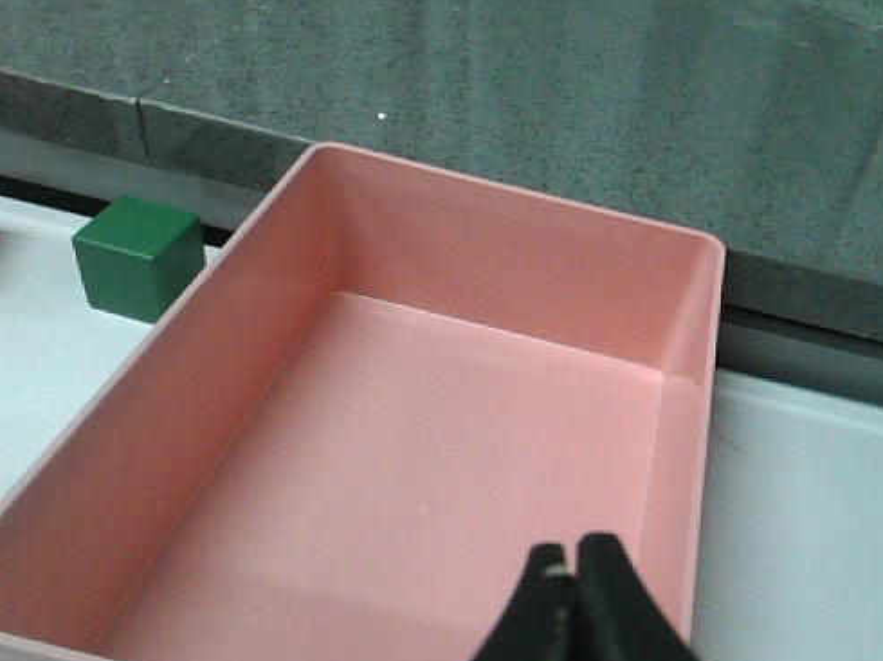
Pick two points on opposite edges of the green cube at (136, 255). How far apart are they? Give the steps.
True size ≈ 6.8 cm
Opposite edges: (120, 314), (151, 202)
Size in the image = √((151 - 120)² + (314 - 202)²) = 116 px
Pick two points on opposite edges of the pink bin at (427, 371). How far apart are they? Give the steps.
True size ≈ 23.9 cm
Opposite edges: (78, 420), (692, 570)
Size in the image = √((692 - 78)² + (570 - 420)²) = 632 px
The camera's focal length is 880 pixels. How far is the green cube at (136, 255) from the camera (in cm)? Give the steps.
Depth = focal length · true size / size in the image = 880 · 6.8 / 116 = 51.6 cm
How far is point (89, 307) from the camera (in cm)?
52.6
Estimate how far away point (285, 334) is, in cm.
49.8
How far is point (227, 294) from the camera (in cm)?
42.4
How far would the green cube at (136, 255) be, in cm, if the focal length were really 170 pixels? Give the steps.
Depth = focal length · true size / size in the image = 170 · 6.8 / 116 = 10.0 cm
